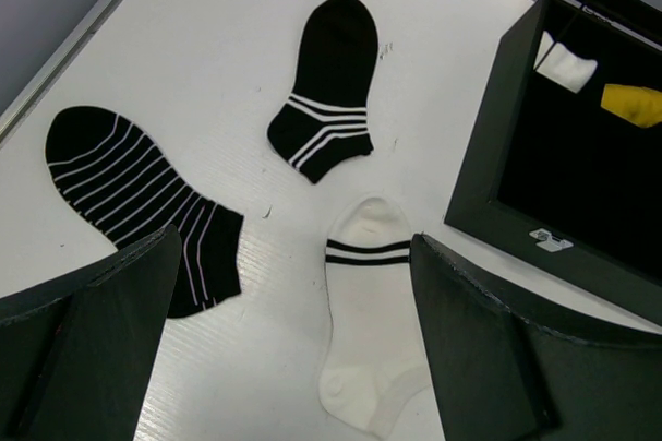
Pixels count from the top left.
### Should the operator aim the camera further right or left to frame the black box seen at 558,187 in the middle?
right

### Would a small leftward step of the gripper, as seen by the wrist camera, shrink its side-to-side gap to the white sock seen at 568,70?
no

